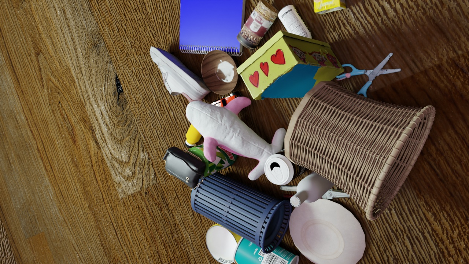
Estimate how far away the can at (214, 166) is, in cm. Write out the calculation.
Edge pixels: (203, 172), (238, 156)
Actual size across the view ≈ 10.1 cm
Size in pixels = √((238 - 203)² + (172 - 156)²) = 38 px
Focal length ≈ 340 px
Depth = focal length × actual size / size in pixels = 340 × 10.1 / 38 = 90.4 cm
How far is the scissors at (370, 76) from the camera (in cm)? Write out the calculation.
Edge pixels: (335, 77), (400, 69)
Actual size across the view ≈ 13.9 cm
Size in pixels = √((400 - 335)² + (77 - 69)²) = 65 px
Depth = focal length × actual size / size in pixels = 340 × 13.9 / 65 = 72.7 cm
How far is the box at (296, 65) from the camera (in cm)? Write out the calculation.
Edge pixels: (249, 91), (329, 44)
Actual size across the view ≈ 19.0 cm
Size in pixels = √((329 - 249)² + (91 - 44)²) = 93 px
Depth = focal length × actual size / size in pixels = 340 × 19.0 / 93 = 69.5 cm
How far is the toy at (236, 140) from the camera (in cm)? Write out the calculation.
Edge pixels: (186, 107), (281, 149)
Actual size across the view ≈ 26.7 cm
Size in pixels = √((281 - 186)² + (149 - 107)²) = 104 px
Depth = focal length × actual size / size in pixels = 340 × 26.7 / 104 = 87.3 cm
